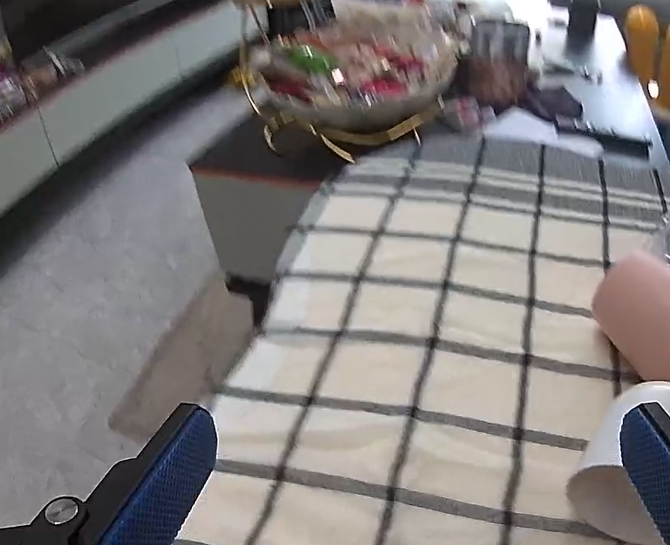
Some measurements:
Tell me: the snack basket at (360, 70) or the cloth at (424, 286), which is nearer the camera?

It looks like the cloth is nearer.

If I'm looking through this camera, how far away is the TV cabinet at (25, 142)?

The camera is 117 centimeters from the TV cabinet at (25, 142).

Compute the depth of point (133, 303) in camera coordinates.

I'd say 110 centimeters.

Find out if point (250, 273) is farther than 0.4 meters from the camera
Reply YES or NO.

YES.

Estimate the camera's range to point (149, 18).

177 centimeters, roughly.

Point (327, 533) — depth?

It's about 22 centimeters away.

